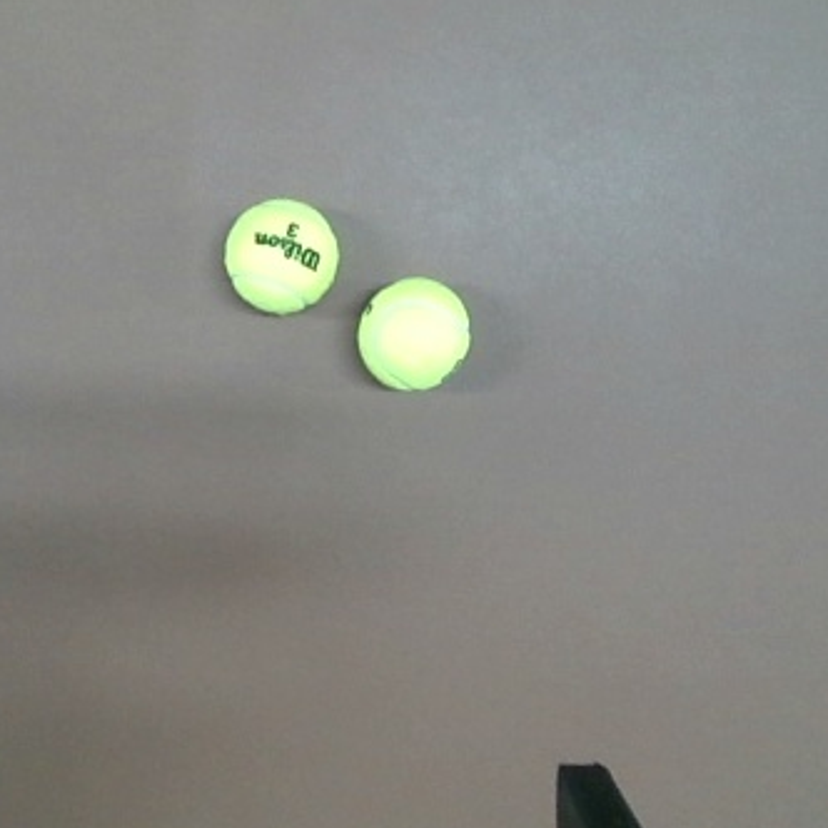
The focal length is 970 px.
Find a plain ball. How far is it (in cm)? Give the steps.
Position in the image: (412, 335)
Edge pixels: (357, 334), (470, 334)
Span in the image = 470 - 357 = 113 px
Physical span ≈ 6.6 cm
Depth = focal length × physical span / span in the image = 970 × 6.6 / 113 = 56.7 cm
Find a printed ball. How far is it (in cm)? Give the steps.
Position in the image: (280, 253)
Edge pixels: (223, 258), (340, 258)
Span in the image = 340 - 223 = 117 px
Physical span ≈ 6.9 cm
Depth = focal length × physical span / span in the image = 970 × 6.9 / 117 = 57.2 cm
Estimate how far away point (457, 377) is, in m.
0.627
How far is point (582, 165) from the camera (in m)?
0.600
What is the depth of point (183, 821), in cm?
69.2
